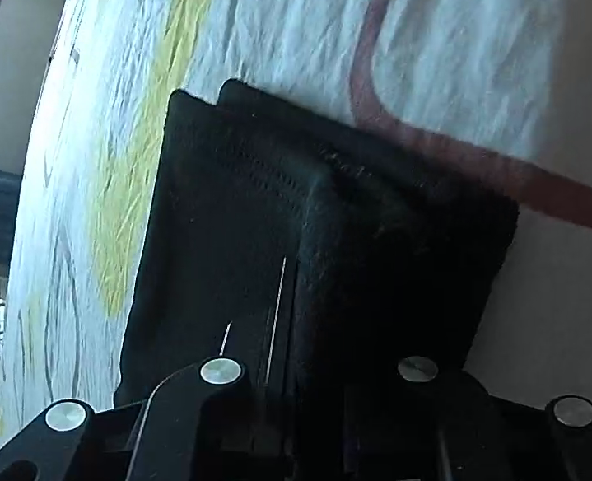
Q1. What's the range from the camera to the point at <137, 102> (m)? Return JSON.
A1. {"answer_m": 0.344}

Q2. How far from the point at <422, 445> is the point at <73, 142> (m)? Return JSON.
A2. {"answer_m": 0.615}

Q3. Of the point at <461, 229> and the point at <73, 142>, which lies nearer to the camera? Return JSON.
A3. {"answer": "point at <461, 229>"}

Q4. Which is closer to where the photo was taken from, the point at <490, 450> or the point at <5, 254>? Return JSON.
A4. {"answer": "point at <490, 450>"}

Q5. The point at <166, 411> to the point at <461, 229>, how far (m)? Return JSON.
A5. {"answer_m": 0.065}

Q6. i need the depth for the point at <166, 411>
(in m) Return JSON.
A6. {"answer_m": 0.079}

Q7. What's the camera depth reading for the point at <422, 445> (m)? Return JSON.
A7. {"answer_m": 0.076}

